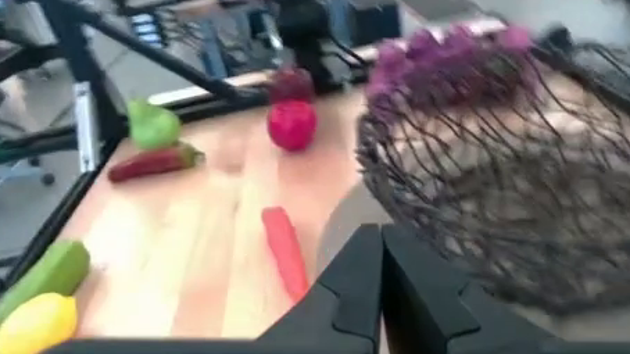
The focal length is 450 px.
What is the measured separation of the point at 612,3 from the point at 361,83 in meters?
3.813

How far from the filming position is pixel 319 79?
30.09 inches

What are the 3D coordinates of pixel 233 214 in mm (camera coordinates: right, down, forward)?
(-93, 43, 526)

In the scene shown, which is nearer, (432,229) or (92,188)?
(432,229)

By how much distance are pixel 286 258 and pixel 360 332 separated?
373mm

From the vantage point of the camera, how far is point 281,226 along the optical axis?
0.456 m

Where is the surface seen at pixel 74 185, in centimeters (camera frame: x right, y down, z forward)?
(-35.1, 1.2, 67.2)

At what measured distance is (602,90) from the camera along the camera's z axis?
1.839 ft

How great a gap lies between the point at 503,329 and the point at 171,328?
0.392m

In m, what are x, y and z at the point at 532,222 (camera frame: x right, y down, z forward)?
(0.200, 0.042, 0.401)

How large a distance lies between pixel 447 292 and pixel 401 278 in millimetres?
10

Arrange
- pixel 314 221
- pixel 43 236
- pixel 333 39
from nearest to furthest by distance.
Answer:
pixel 314 221 → pixel 43 236 → pixel 333 39

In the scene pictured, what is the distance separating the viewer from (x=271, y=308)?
15.49 inches

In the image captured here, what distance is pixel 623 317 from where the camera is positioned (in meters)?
0.302

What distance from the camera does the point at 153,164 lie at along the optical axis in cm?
64.6

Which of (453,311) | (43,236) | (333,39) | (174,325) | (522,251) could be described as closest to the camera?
(453,311)

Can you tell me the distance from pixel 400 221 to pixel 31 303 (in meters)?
0.324

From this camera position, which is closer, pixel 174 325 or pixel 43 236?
pixel 174 325

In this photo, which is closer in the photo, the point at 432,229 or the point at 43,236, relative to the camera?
the point at 432,229

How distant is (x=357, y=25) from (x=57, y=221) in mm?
2102

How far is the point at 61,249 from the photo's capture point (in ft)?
1.542

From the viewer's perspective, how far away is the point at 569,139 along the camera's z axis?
1.596 ft

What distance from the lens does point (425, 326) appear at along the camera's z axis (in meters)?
0.063
